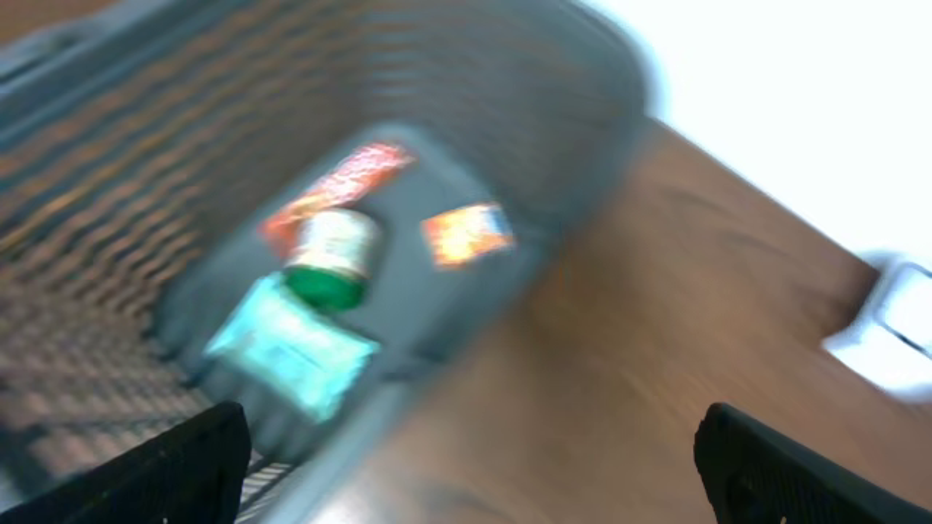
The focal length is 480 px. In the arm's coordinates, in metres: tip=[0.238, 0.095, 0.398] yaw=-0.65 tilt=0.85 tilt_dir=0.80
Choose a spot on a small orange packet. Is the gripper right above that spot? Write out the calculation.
Small orange packet: at (466, 233)
Where the gripper would land: (410, 446)
Gap right in the picture ≈ 0.046 m
Gap up in the picture ≈ 0.209 m
Picture right, in the arm's axes = (cos(yaw), sin(yaw)) = (cos(-0.65), sin(-0.65)) = (0.796, -0.605)
Picture up, in the arm's axes = (-sin(yaw), cos(yaw)) = (0.605, 0.796)
Move = gap right × picture right + gap up × picture up = 0.046 × (0.796, -0.605) + 0.209 × (0.605, 0.796) = (0.163, 0.139) m
Target = tip + move = (0.238, 0.095) + (0.163, 0.139) = (0.401, 0.234) m
Length of the move = √(0.163² + 0.139²) = 0.214 m
Lined up (within 0.02 m)? 0.214 ≥ 0.02, so no
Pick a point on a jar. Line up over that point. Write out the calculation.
Jar: at (332, 259)
Where the gripper would land: (410, 446)
Gap right in the picture ≈ -0.081 m
Gap up in the picture ≈ 0.158 m
Picture right, in the arm's axes = (cos(yaw), sin(yaw)) = (cos(-0.65), sin(-0.65)) = (0.796, -0.605)
Picture up, in the arm's axes = (-sin(yaw), cos(yaw)) = (0.605, 0.796)
Move = gap right × picture right + gap up × picture up = -0.081 × (0.796, -0.605) + 0.158 × (0.605, 0.796) = (0.031, 0.175) m
Target = tip + move = (0.238, 0.095) + (0.031, 0.175) = (0.269, 0.270) m
Length of the move = √(0.031² + 0.175²) = 0.178 m
Lined up before moving (within 0.02 m)? 0.178 ≥ 0.02, so no
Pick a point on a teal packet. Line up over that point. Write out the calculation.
Teal packet: at (291, 350)
Where the gripper would land: (410, 446)
Gap right in the picture ≈ -0.115 m
Gap up in the picture ≈ 0.082 m
Picture right, in the arm's axes = (cos(yaw), sin(yaw)) = (cos(-0.65), sin(-0.65)) = (0.796, -0.605)
Picture up, in the arm's axes = (-sin(yaw), cos(yaw)) = (0.605, 0.796)
Move = gap right × picture right + gap up × picture up = -0.115 × (0.796, -0.605) + 0.082 × (0.605, 0.796) = (-0.042, 0.135) m
Target = tip + move = (0.238, 0.095) + (-0.042, 0.135) = (0.196, 0.230) m
Length of the move = √((-0.042)² + 0.135²) = 0.141 m
Lined up before moving (within 0.02 m)? 0.141 ≥ 0.02, so no
